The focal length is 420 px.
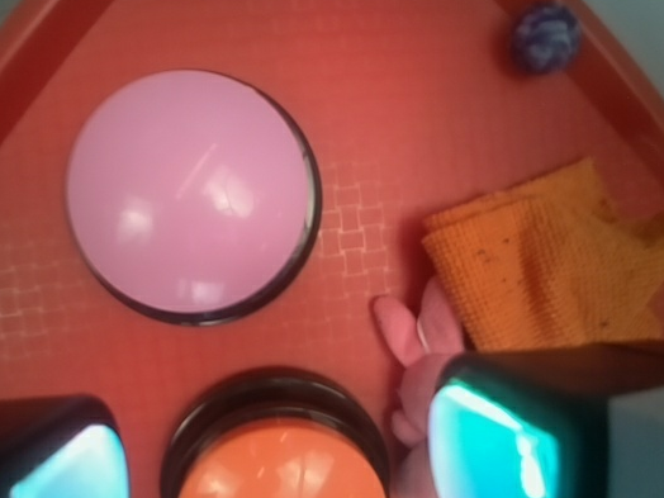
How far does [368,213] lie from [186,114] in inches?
2.88

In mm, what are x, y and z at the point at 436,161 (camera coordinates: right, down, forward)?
(39, -33, 163)

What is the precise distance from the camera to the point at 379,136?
0.516ft

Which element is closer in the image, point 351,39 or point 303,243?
point 303,243

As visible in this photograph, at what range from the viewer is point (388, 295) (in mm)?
160

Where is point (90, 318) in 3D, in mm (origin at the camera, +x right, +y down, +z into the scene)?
(-84, 24, 136)

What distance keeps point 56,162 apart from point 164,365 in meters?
0.080

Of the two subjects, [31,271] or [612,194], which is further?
[612,194]

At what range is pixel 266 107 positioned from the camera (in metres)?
0.119

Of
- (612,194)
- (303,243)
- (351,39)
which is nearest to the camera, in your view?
(303,243)

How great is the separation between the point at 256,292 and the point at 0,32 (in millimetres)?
115

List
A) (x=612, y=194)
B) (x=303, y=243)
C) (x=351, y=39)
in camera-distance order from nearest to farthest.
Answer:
(x=303, y=243), (x=351, y=39), (x=612, y=194)

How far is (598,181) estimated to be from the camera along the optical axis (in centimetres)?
17.7

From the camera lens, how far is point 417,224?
162 millimetres

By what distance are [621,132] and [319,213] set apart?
0.452 feet

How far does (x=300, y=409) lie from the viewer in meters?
0.130

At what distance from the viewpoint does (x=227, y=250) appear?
0.378 ft

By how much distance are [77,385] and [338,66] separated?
5.83 inches

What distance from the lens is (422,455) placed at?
0.143 m

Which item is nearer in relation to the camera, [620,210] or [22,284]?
[22,284]

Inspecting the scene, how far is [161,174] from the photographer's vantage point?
0.111m

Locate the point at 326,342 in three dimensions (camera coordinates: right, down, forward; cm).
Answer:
(-0.2, 3.5, 15.5)

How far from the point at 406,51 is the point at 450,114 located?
29 millimetres
